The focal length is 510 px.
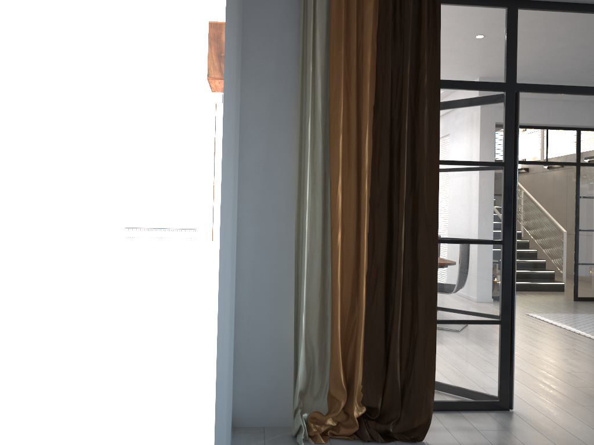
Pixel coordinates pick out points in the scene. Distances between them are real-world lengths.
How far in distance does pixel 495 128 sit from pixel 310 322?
175cm

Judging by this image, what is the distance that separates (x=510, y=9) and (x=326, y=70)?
4.50 feet

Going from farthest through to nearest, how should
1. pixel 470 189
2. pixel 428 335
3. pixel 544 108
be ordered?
pixel 544 108 → pixel 470 189 → pixel 428 335

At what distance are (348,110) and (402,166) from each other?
18.0 inches

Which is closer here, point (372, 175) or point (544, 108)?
point (372, 175)

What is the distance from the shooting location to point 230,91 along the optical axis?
1.87 m

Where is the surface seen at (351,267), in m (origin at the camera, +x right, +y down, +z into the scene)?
(0.31, 0.34, 2.98)

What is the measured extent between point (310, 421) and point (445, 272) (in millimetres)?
1270

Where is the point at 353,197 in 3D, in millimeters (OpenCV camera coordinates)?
(328, -65, 2981)

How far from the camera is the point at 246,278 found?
119 inches

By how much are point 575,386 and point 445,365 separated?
1301mm

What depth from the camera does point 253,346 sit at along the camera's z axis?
3.02m

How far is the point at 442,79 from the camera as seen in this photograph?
11.0ft

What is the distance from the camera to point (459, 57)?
3359 millimetres

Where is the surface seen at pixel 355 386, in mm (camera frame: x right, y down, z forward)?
(325, 991, 2865)

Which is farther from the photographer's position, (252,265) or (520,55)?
(520,55)

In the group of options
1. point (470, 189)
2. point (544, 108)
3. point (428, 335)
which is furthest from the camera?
point (544, 108)

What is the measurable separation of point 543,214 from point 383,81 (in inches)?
314

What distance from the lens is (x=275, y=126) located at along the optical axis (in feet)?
9.96

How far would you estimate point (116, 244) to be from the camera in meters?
18.1

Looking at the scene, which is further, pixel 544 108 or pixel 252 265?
pixel 544 108

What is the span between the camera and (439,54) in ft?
9.72

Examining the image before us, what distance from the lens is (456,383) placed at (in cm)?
334
